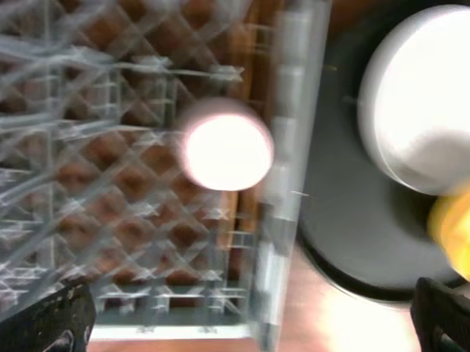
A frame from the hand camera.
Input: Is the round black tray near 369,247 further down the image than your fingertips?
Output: no
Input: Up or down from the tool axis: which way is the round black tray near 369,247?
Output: down
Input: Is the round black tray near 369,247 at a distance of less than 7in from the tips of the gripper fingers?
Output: no
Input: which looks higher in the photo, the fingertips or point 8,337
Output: the fingertips
